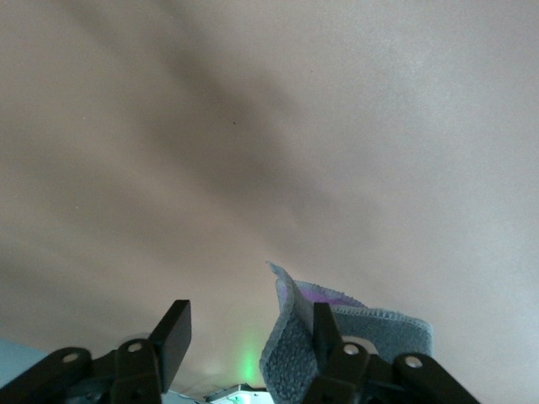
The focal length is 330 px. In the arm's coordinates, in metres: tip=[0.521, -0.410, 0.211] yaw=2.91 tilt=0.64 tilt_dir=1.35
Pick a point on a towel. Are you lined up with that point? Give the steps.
Towel: pixel (287, 361)
Going straight down, the gripper lands at: (258, 127)
Error right in the image: about 0.019 m
Error up in the image: about -0.018 m
Image right, in the arm's axes = (cos(yaw), sin(yaw)) = (cos(2.91), sin(2.91)) = (-0.973, 0.230)
Image up, in the arm's axes = (-sin(yaw), cos(yaw)) = (-0.230, -0.973)
Move = error right * image right + error up * image up = 0.019 * (-0.973, 0.230) + (-0.018) * (-0.230, -0.973) = (-0.014, 0.022) m
New position = tip + move = (0.521, -0.410) + (-0.014, 0.022) = (0.507, -0.388) m
Length of the move = sqrt((-0.014)^2 + 0.022^2) = 0.026 m
Lined up (within 0.02 m)? 0.026 >= 0.02, so no
